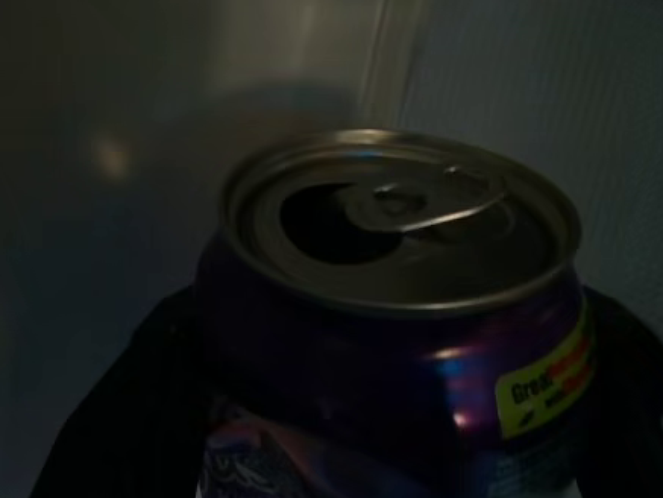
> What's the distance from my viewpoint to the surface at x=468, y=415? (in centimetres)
Approximately 7 cm.
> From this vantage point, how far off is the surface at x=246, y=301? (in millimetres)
I'd say 75 mm.
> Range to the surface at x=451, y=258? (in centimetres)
8 cm.
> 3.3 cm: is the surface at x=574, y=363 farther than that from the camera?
yes
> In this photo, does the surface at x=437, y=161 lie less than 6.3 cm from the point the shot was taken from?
no
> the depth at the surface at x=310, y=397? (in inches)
Around 3 in.
